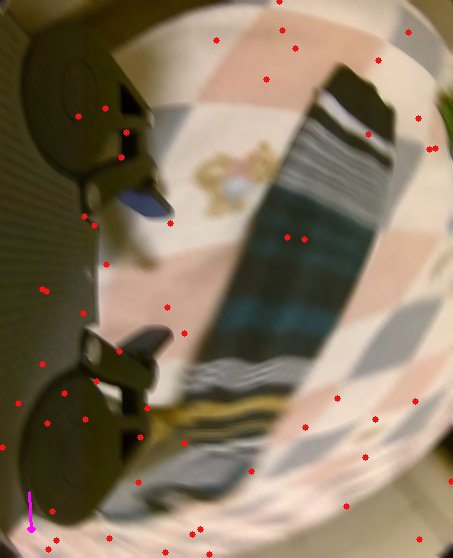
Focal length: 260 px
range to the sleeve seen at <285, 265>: 22 cm.
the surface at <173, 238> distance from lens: 20 cm.
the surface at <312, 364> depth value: 29 cm.
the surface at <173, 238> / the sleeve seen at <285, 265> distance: 10 cm.
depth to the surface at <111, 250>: 19 cm.
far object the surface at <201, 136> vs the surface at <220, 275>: The surface at <220, 275>.
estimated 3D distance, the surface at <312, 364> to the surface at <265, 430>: 13 cm.
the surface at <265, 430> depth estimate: 33 cm.
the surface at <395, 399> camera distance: 37 cm.
